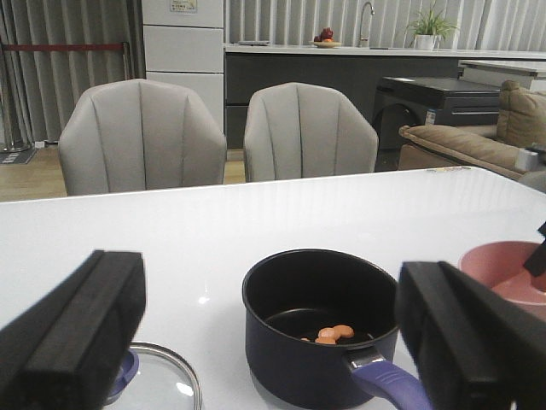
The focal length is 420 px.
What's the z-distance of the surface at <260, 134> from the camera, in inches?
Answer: I'd say 53.3 in.
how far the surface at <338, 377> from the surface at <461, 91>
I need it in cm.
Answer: The distance is about 197.1 cm.
